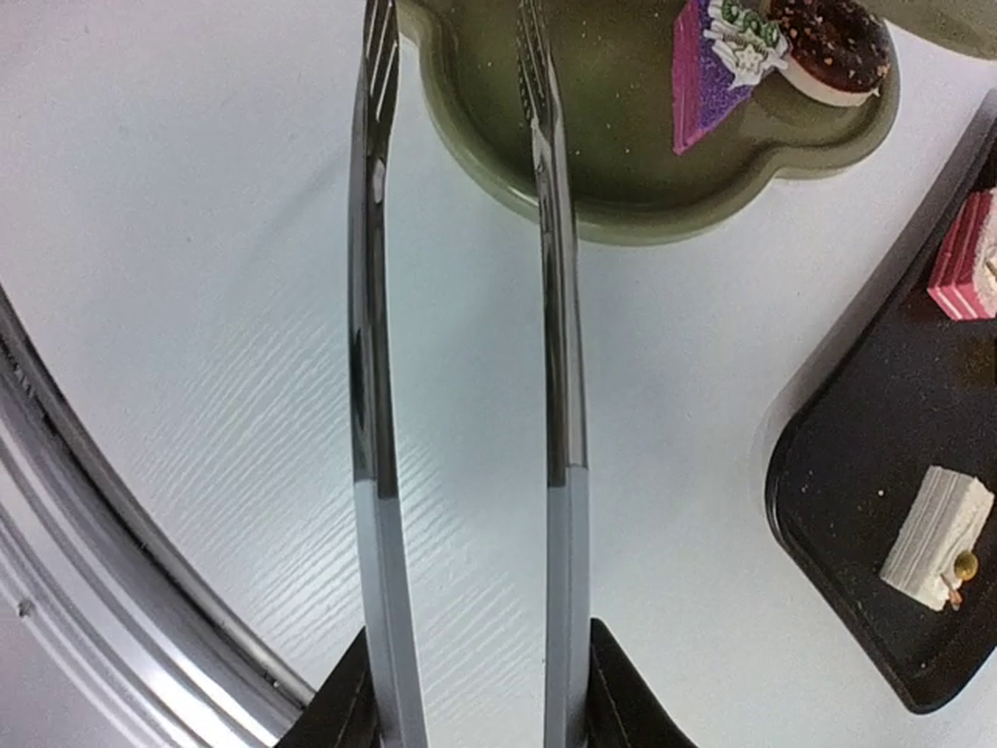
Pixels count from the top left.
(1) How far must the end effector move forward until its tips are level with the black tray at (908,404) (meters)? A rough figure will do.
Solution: 0.12 m.
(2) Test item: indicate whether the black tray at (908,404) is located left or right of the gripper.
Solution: Right.
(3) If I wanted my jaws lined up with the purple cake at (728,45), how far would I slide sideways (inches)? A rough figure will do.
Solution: Right 4 in.
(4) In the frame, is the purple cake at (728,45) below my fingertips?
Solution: No.
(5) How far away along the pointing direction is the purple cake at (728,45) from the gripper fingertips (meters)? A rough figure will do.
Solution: 0.15 m.
